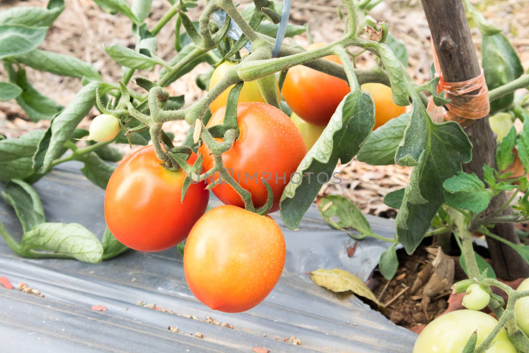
the green leaf seen at [427, 171] breadth: 4.0 centimeters.
the orange plastic tape width, estimated: 4.3 centimeters.
grip width for the ripening yellow tomato seen at [233, 259]: 6.0 centimeters.
the green unripe tomato seen at [307, 130] or the red tomato seen at [258, 154] farther away: The green unripe tomato.
